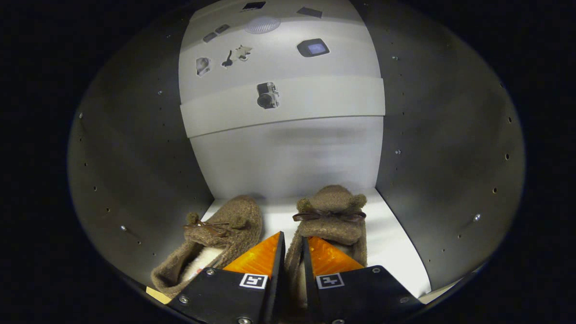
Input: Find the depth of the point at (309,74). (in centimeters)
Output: 20.5 centimeters
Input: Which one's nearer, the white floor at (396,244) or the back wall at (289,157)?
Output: the white floor
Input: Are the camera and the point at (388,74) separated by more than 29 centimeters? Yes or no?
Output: no
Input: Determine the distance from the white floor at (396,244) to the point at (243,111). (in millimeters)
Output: 321 millimeters
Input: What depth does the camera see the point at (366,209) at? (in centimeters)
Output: 23.4 centimeters
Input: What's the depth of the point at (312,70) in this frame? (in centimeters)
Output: 20.2 centimeters
